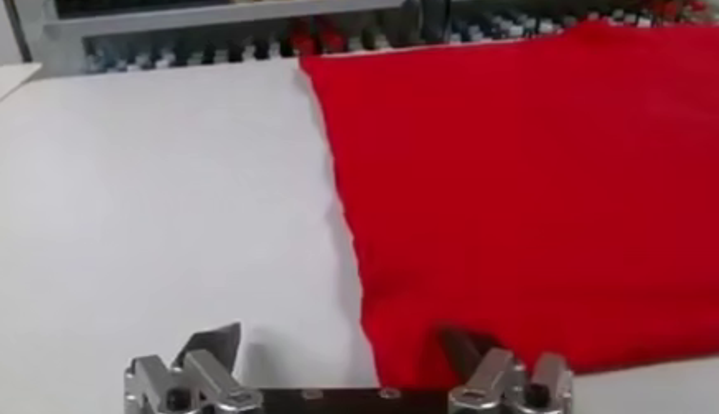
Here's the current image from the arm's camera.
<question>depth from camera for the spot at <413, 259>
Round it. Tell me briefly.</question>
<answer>0.30 m.</answer>
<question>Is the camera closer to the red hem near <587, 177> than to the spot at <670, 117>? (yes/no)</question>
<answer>yes</answer>
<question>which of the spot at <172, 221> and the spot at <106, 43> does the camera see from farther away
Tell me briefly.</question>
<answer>The spot at <106, 43> is further away.</answer>
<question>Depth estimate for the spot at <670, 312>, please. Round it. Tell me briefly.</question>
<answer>It's about 0.26 m away.</answer>
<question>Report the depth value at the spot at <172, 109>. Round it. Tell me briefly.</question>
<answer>It's roughly 0.50 m from the lens.</answer>
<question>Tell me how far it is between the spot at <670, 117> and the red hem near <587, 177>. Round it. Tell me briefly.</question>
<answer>Roughly 0.13 m in a straight line.</answer>
